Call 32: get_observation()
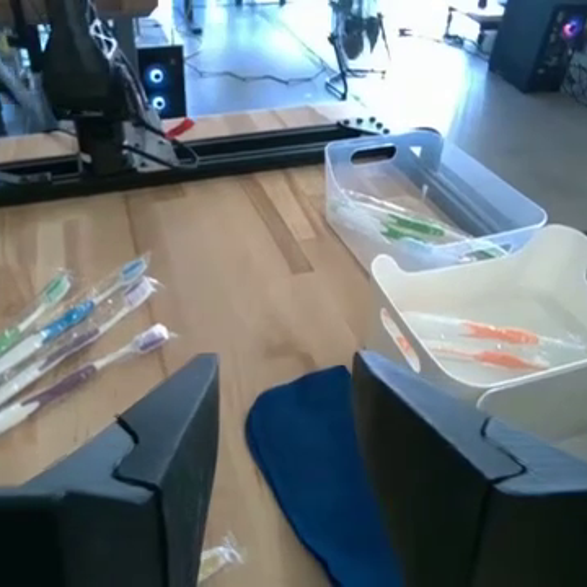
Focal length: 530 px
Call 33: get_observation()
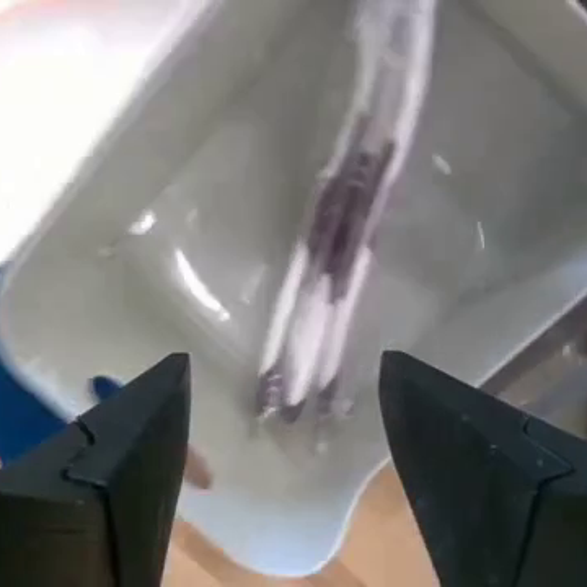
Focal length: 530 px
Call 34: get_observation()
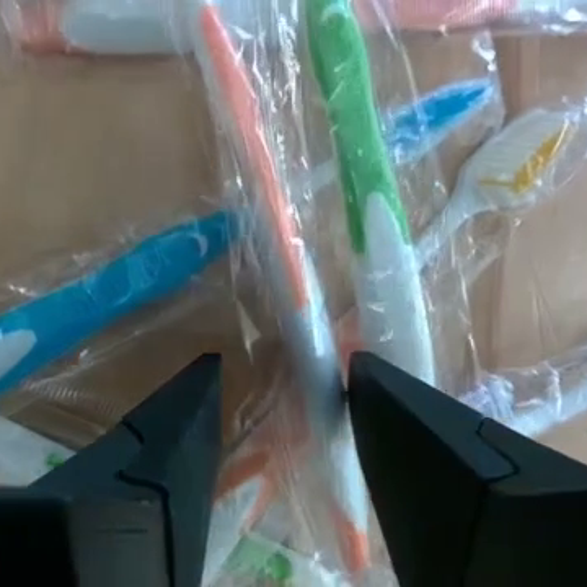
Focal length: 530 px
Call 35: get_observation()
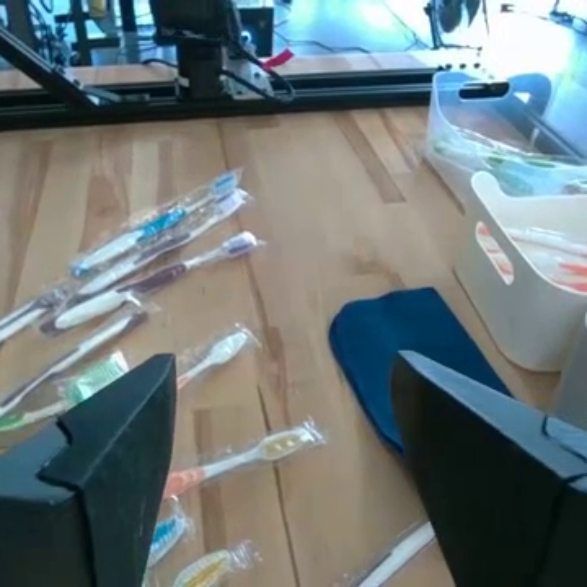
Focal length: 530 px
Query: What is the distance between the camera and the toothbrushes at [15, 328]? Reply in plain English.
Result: Looks like 38.6cm.
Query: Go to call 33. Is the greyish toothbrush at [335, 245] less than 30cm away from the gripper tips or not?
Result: yes
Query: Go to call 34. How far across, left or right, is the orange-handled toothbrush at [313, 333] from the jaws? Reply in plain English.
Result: 0.3cm to the right, more or less.
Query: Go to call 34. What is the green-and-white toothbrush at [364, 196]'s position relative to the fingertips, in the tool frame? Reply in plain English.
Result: Move 1.4cm to the right, 3.5cm up and 1.6cm forward.
